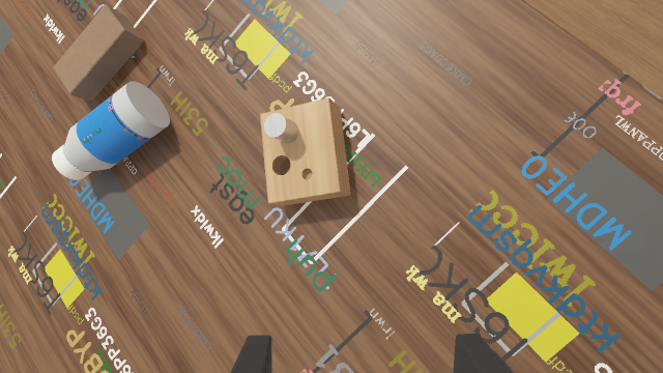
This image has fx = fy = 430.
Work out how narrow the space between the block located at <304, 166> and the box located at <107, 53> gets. about 6.0 inches
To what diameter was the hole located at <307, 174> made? about 0.3 inches
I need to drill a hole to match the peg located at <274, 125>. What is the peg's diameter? about 0.6 inches
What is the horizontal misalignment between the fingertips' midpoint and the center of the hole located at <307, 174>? about 4.3 inches
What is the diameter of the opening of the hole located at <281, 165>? about 0.5 inches
